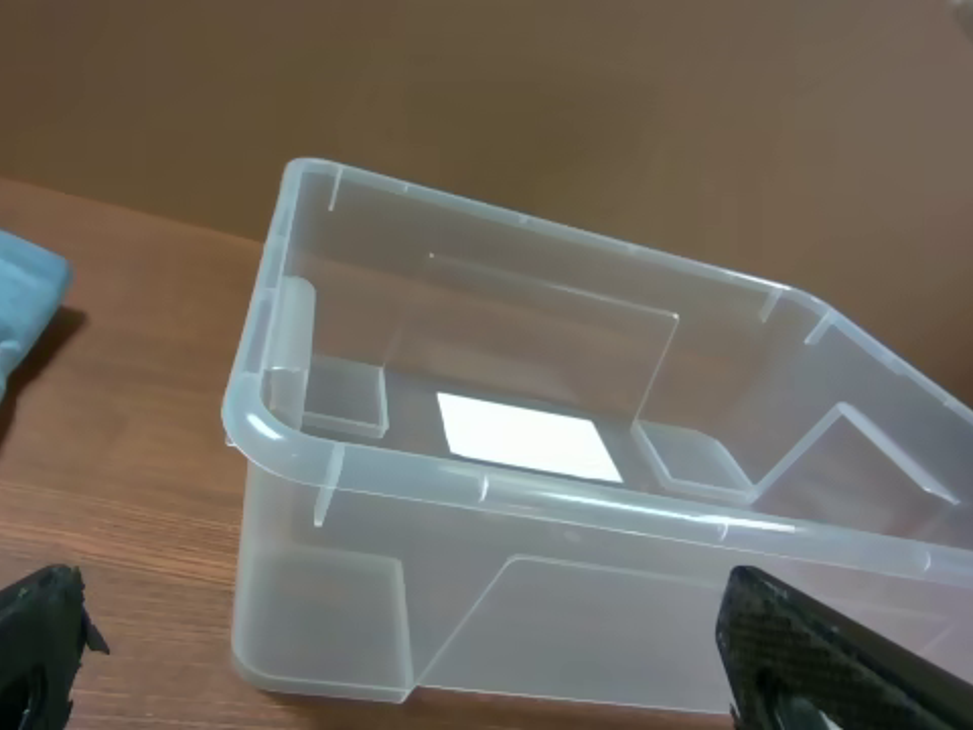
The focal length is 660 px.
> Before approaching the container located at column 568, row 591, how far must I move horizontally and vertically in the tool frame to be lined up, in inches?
right 2.1, then down 3.6
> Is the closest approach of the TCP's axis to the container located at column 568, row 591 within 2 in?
no
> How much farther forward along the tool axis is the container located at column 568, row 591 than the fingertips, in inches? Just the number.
3.6
